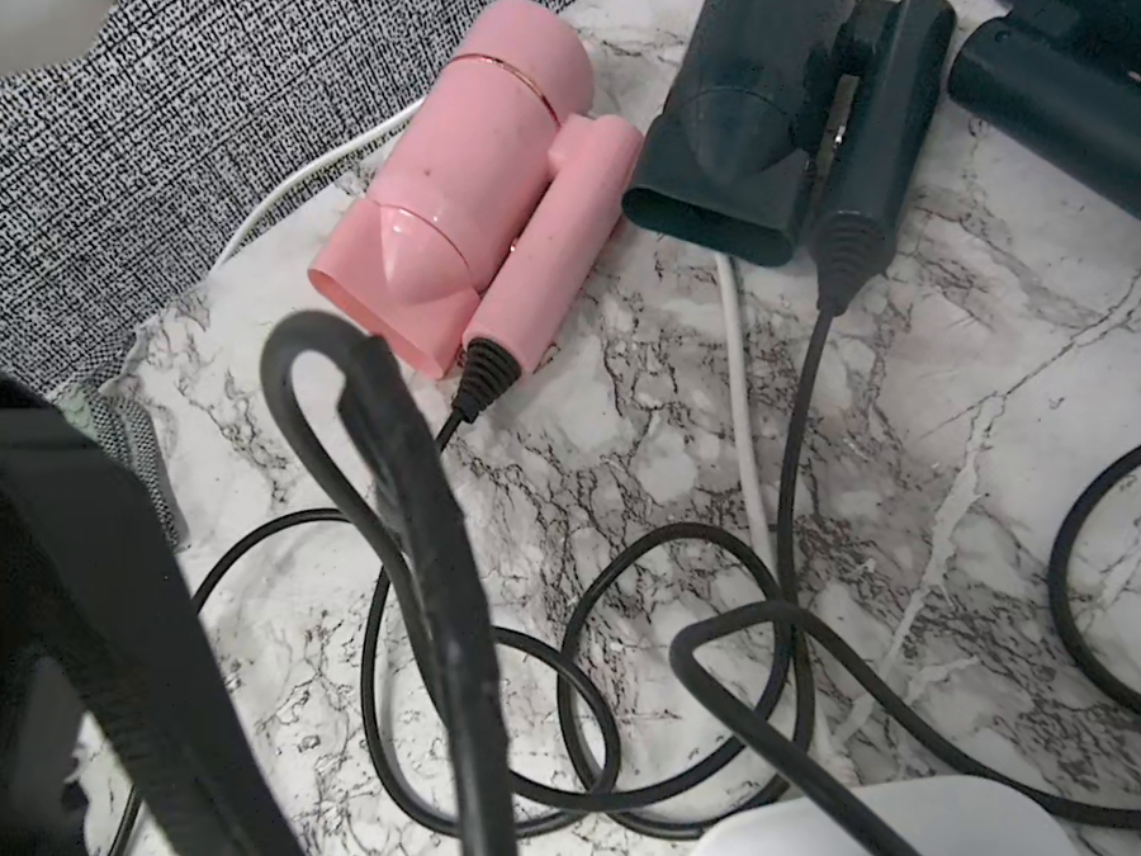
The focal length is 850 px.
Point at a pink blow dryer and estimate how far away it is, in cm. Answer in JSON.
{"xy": [458, 255], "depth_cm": 36.6}
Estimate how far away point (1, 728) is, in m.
0.098
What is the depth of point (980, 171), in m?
0.341
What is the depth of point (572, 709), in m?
0.292
